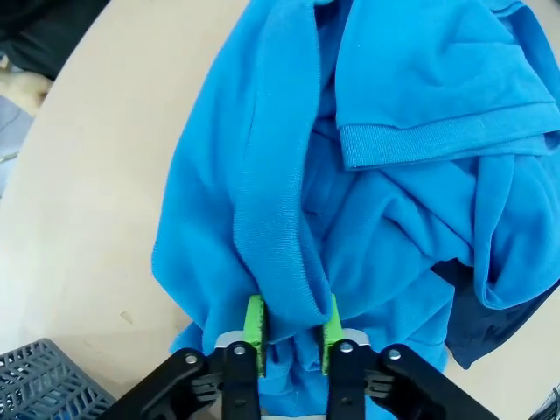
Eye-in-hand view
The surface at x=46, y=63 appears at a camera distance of 32.1cm.
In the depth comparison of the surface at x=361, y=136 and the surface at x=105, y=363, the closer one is the surface at x=361, y=136.
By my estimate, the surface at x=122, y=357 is 23.1cm from the camera.
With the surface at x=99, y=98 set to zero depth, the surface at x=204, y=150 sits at -7.9cm.
